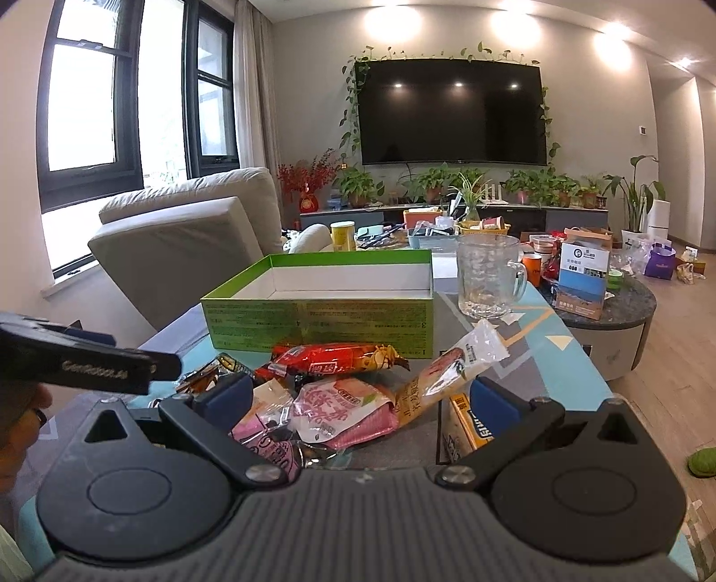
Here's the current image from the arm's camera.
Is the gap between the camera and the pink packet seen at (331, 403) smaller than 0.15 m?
No
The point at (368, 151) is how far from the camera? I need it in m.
2.50
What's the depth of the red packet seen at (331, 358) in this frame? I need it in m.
0.25
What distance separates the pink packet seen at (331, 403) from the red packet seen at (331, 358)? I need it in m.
0.03
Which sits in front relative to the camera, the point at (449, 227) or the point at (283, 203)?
point at (449, 227)
